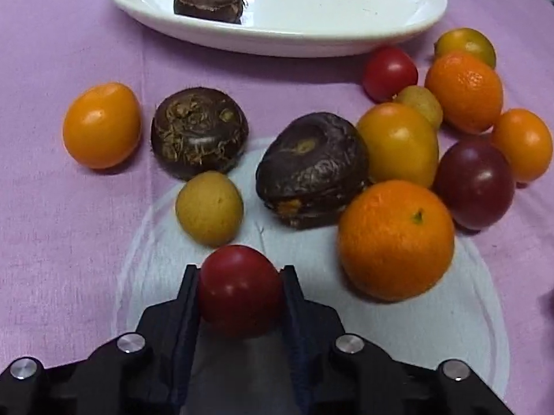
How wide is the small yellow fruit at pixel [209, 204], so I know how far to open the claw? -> about 26 mm
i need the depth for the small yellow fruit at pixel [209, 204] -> about 124 mm
